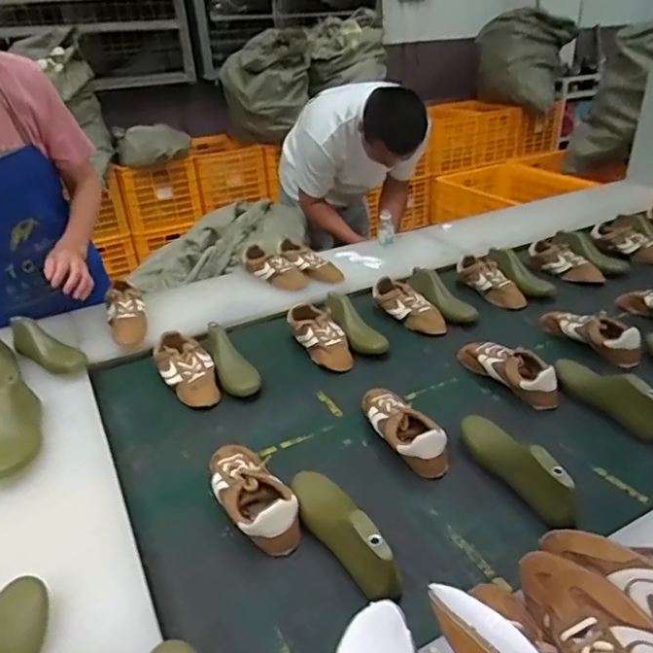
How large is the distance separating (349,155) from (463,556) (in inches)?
53.89

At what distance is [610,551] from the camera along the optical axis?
56.9 cm

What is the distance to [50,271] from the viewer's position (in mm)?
1104

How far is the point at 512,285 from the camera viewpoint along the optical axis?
1.36 metres

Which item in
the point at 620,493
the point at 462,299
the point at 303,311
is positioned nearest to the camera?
the point at 620,493

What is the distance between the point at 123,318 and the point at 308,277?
45.5cm

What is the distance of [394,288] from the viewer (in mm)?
1327

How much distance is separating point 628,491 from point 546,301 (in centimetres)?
62.8

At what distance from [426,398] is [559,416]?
23.8 centimetres

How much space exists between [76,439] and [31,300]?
502 mm

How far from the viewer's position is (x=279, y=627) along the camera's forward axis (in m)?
0.64

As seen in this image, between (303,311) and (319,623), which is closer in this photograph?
(319,623)

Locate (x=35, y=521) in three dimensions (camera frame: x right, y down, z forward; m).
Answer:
(-0.395, 0.264, 0.742)

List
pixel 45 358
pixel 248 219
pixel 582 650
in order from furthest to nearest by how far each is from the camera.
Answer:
pixel 248 219
pixel 45 358
pixel 582 650

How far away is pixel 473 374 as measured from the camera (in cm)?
110.0

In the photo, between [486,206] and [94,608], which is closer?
[94,608]

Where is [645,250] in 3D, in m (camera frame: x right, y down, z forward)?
(0.955, -0.228, 1.635)

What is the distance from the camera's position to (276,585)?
2.230ft

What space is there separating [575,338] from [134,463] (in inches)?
35.80

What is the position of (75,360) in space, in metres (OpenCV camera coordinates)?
(-0.485, 0.067, 1.064)

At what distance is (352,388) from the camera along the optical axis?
1055mm

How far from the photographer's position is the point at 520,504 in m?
0.79

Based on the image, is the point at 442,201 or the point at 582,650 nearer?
the point at 582,650
